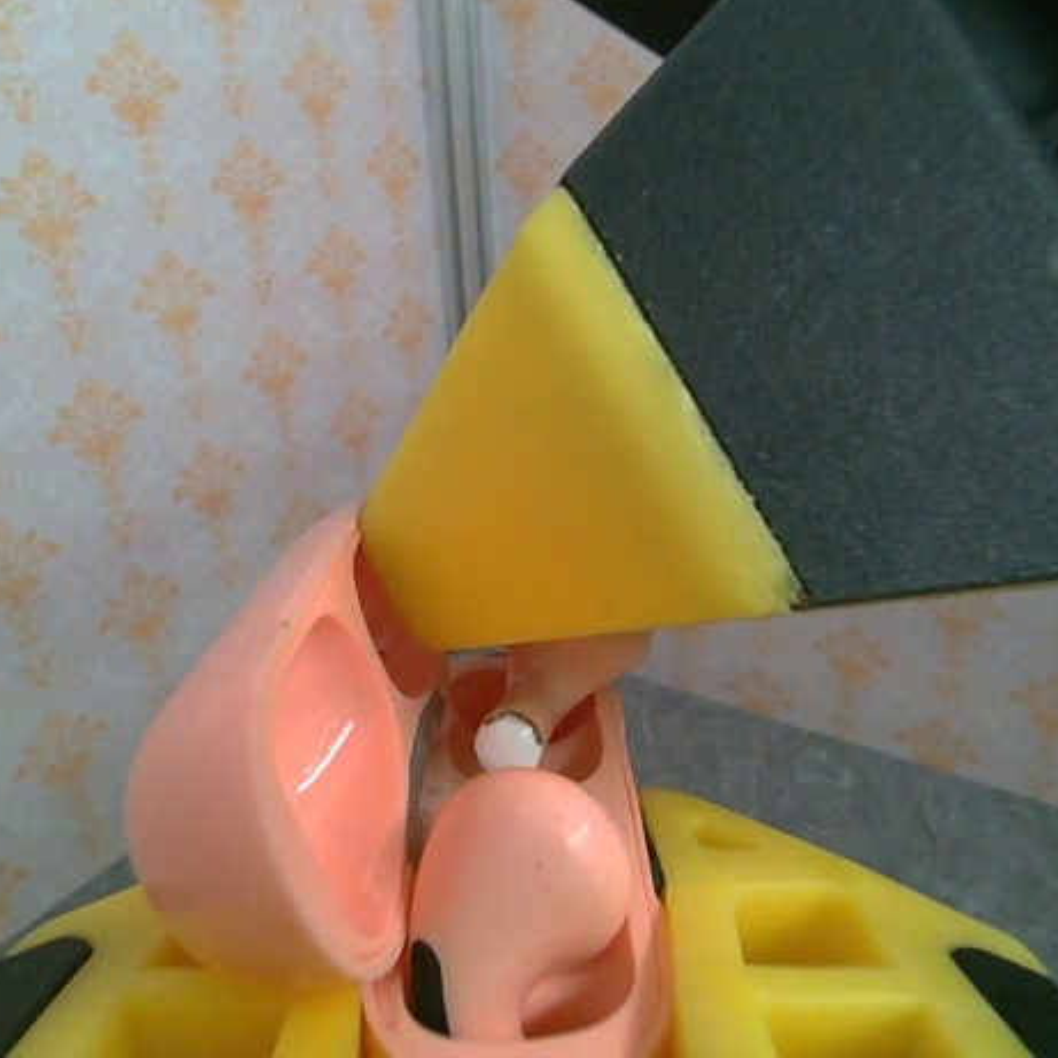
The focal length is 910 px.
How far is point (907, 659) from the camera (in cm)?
68.2
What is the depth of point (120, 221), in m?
0.52
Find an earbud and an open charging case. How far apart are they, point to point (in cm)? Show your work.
Earbud: at (517, 873), depth ≈ 5.8 cm
Open charging case: at (251, 783), depth ≈ 4.9 cm
Difference across the image ≈ 1.7 cm
Depth difference = 5.8 - 4.9 = 0.9 cm
Straight-line distance = √(difference across the image² + depth difference²) = √(1.7² + 0.9²) = 1.9 cm
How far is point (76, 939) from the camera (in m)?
0.06
